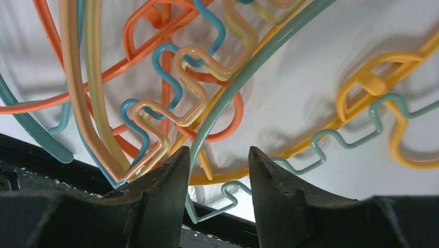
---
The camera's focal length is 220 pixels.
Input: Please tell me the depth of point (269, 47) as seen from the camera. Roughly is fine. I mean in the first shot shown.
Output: about 140 mm
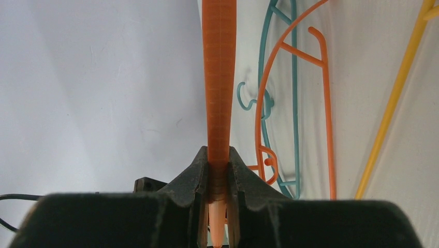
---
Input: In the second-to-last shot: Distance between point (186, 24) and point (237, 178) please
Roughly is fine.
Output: about 143 mm
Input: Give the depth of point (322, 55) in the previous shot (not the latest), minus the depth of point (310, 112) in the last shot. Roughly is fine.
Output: -151 mm
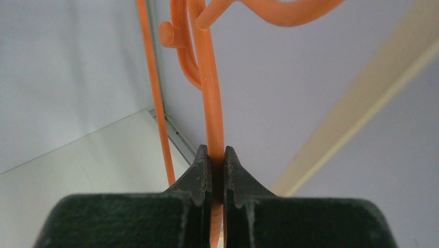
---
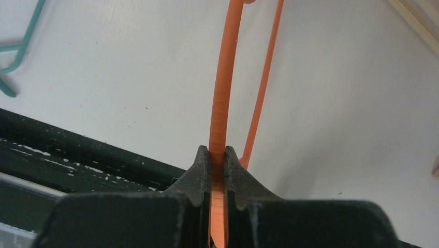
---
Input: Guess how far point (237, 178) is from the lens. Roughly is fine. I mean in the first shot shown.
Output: about 216 mm
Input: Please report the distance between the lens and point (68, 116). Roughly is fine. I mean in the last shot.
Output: about 324 mm
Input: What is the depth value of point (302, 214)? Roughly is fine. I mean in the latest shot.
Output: about 32 mm
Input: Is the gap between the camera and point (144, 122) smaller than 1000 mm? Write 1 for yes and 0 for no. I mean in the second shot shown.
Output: 1
